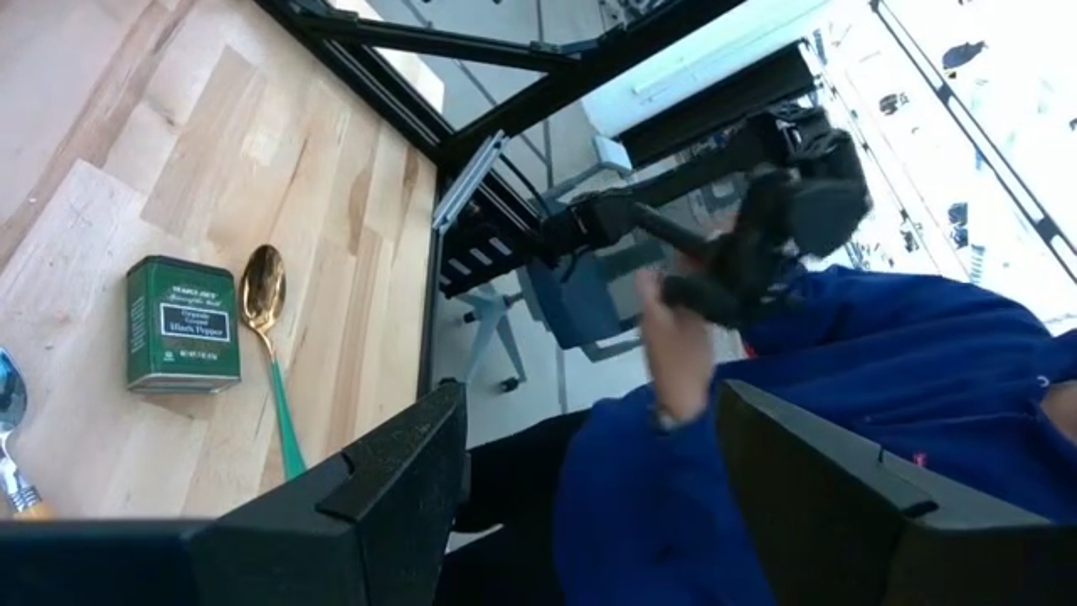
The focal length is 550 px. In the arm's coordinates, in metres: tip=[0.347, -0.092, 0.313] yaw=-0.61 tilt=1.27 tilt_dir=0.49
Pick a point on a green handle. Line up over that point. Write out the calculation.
Green handle: pixel (290, 445)
Spot straight below the gripper: left of the image
Error right in the image ~ 0.125 m
Error up in the image ~ 0.120 m
Image right, in the arm's axes = (cos(yaw), sin(yaw)) = (cos(-0.61), sin(-0.61)) = (0.820, -0.573)
Image up, in the arm's axes = (-sin(yaw), cos(yaw)) = (0.573, 0.820)
Move = error right * image right + error up * image up = 0.125 * (0.820, -0.573) + 0.120 * (0.573, 0.820) = (0.171, 0.027) m
Goal = tip + move = (0.347, -0.092) + (0.171, 0.027) = (0.518, -0.065) m
Distance to move = sqrt(0.171**2 + 0.027**2) = 0.173 m
Lined up already (within 0.02 m)? 0.173 >= 0.02, so no
